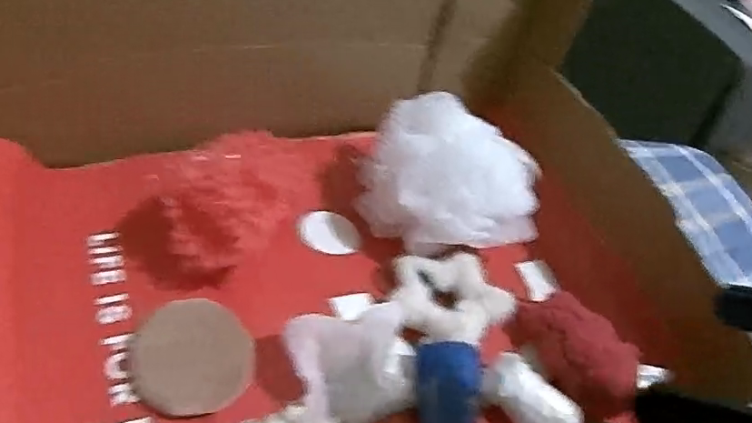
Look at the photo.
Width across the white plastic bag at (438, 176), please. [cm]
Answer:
9.6 cm, roughly.
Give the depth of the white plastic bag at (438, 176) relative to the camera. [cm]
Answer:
Estimated at 27.1 cm.
